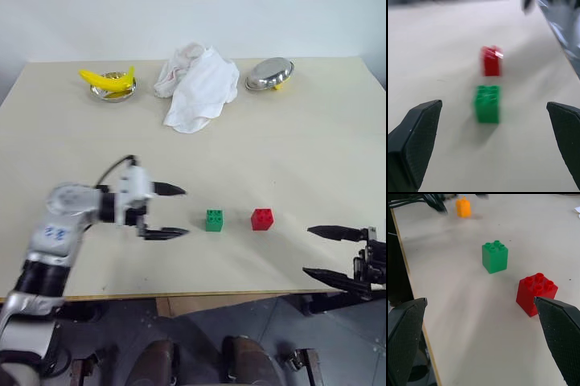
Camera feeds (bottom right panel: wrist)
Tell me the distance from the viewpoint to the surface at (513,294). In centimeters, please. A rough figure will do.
22 cm
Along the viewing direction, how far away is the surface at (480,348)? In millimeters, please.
169 mm
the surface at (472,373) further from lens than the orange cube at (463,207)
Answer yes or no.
No
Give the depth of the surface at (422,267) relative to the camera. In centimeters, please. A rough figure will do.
28 cm
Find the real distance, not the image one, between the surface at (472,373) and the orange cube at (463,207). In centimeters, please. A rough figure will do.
42 cm
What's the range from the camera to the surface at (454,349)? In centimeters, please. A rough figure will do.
17 cm
